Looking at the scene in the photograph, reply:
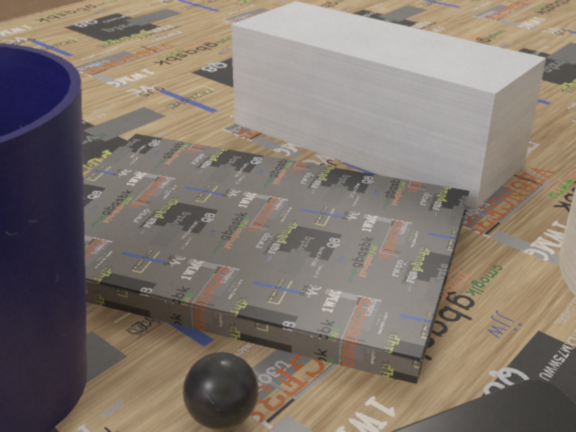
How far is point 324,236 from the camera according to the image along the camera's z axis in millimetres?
333

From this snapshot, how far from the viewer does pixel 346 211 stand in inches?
13.83

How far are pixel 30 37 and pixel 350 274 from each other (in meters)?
0.416

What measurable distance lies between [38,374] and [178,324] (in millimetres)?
74

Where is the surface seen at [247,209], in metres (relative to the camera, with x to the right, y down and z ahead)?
(-0.020, -0.003, 0.353)

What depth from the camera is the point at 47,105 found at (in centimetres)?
24.4

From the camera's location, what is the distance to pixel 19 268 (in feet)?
0.680

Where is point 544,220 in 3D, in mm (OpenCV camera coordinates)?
(128, 2, 369)

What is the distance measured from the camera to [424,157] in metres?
0.384

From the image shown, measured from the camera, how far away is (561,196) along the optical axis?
389 millimetres

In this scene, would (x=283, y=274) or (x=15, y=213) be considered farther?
(x=283, y=274)

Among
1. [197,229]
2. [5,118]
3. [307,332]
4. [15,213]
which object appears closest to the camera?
[15,213]

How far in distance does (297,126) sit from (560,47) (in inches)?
10.98

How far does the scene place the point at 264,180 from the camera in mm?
377

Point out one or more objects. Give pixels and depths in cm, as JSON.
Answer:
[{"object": "ball", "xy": [220, 391], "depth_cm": 23.8}]

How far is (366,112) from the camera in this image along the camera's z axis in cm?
39.5

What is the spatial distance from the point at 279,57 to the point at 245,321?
187 mm

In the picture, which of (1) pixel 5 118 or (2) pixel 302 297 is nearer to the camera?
(1) pixel 5 118
